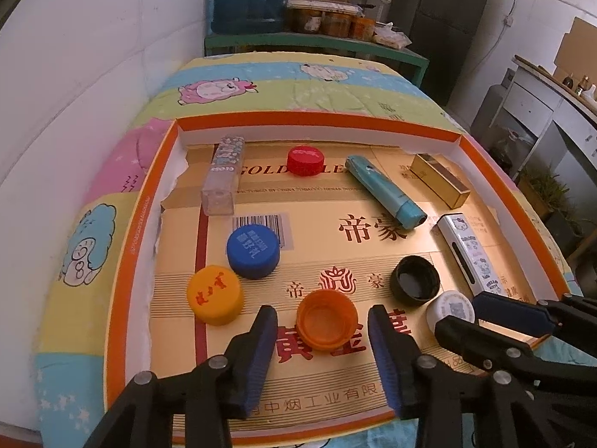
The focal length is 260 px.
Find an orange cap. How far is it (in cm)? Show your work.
Pixel: (328, 324)
Edges: (303, 342), (348, 297)
Span in pixels = √((348 - 303)² + (342 - 297)²) = 64 px
True span ≈ 3.1 cm
Depth = focal length · true span / span in pixels = 260 · 3.1 / 64 = 12.6 cm
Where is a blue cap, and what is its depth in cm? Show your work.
Pixel: (253, 252)
Edges: (253, 222), (253, 280)
Span in pixels = 280 - 222 = 58 px
True span ≈ 3.2 cm
Depth = focal length · true span / span in pixels = 260 · 3.2 / 58 = 14.3 cm
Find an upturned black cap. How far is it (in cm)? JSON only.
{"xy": [415, 279], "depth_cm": 15.2}
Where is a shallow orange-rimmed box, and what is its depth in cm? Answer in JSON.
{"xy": [134, 220], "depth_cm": 11.8}
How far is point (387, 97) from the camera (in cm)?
37.2
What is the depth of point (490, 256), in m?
0.19
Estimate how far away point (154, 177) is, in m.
0.14
